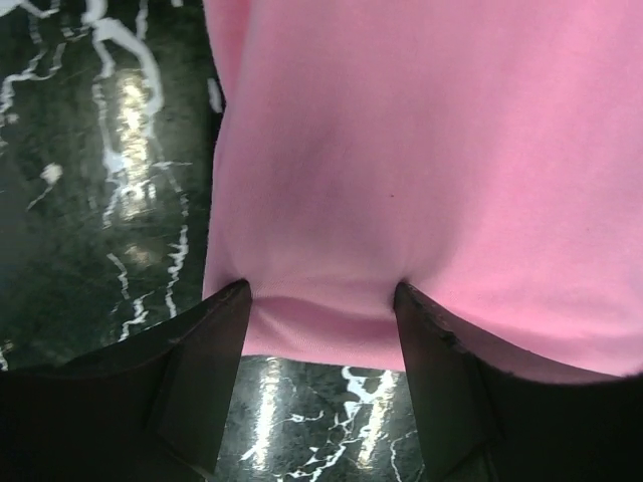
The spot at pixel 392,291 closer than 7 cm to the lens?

no

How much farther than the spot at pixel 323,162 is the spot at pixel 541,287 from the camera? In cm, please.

3 cm

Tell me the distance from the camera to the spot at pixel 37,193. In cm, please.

13 cm

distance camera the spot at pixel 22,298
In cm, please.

14 cm

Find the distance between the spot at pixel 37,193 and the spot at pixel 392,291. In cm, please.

13 cm

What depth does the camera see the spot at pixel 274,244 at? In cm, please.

14 cm

